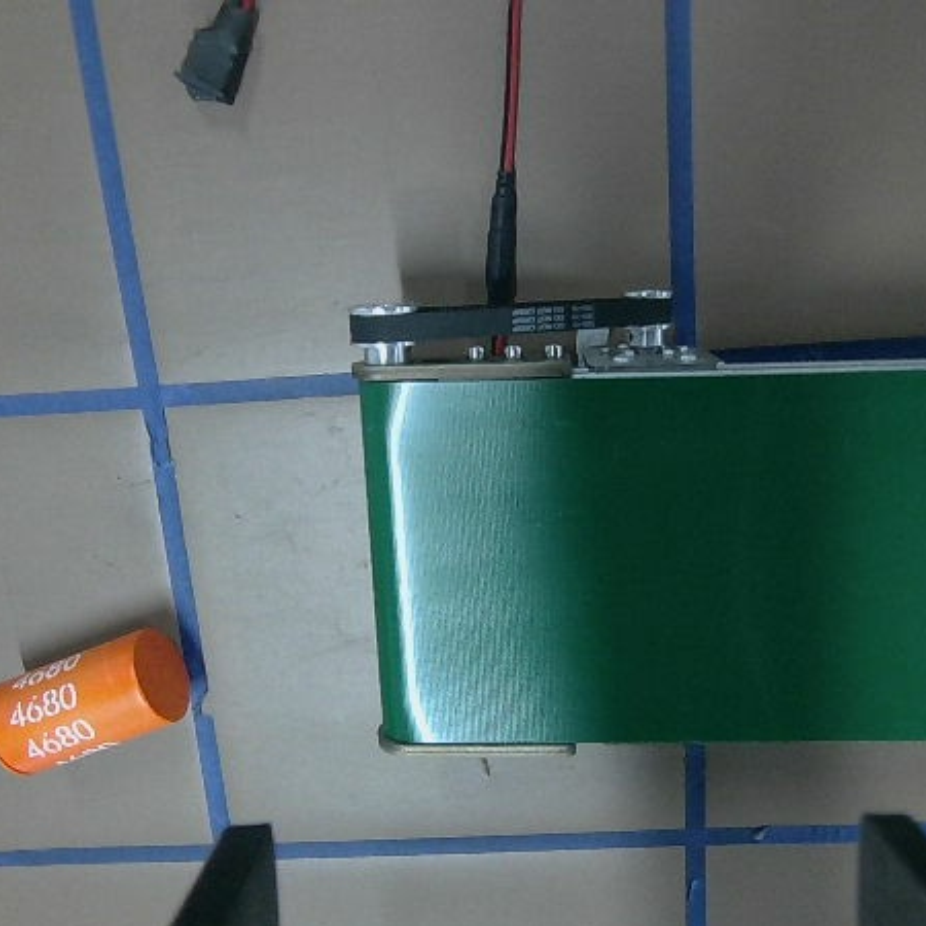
the plain orange cylinder at (75, 708) side relative to gripper (left/right):
Left.
forward gripper travel left to the plain orange cylinder at (75, 708):
25.8 centimetres.
